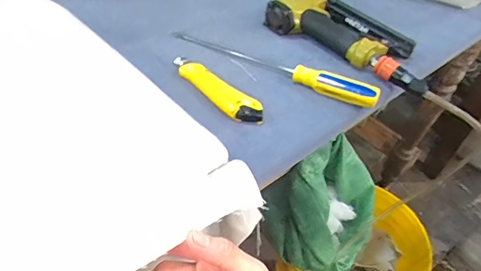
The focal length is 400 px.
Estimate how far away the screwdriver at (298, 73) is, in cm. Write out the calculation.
Edges: (173, 35), (378, 100)
Physical span parallel to the image plane ≈ 29.1 cm
Span in the image = √((378 − 173)² + (100 − 35)²) = 215 px
Depth = focal length × physical span ÷ span in the image = 400 × 29.1 ÷ 215 = 54.1 cm
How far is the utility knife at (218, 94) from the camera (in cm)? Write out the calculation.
Edges: (173, 63), (262, 121)
Physical span parallel to the image plane ≈ 13.5 cm
Span in the image = √((262 − 173)² + (121 − 63)²) = 106 px
Depth = focal length × physical span ÷ span in the image = 400 × 13.5 ÷ 106 = 50.9 cm
